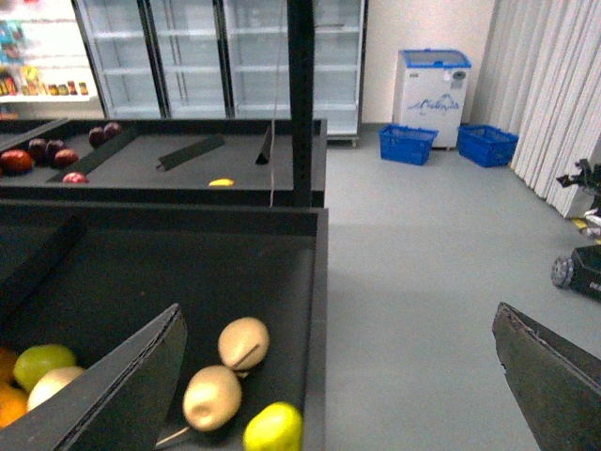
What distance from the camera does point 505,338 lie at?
94mm

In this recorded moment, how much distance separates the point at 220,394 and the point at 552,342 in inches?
19.60

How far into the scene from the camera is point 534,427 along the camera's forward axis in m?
0.084

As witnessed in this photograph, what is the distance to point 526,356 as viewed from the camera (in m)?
0.086

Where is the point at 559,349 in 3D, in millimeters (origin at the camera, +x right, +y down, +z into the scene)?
(55, 25, 78)

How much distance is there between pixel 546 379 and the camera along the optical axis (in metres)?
0.080

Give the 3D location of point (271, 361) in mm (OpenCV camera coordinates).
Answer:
(-47, 213, 606)

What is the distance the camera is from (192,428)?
511mm

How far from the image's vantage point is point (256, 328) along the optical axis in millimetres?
614

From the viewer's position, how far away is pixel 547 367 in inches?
3.13

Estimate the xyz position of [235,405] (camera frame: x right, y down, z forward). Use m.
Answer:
(-0.090, 0.241, 0.511)

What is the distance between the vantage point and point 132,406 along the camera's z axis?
0.075 m

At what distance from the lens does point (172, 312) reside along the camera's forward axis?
0.305 ft
